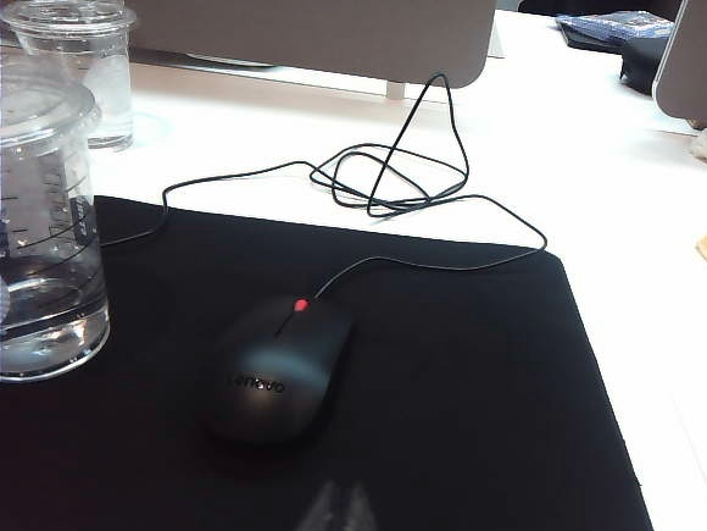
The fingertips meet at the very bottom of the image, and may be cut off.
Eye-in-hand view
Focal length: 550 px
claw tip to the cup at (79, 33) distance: 18 inches
